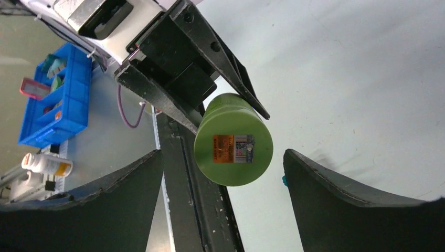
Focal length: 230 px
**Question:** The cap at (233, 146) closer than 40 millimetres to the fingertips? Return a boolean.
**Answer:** True

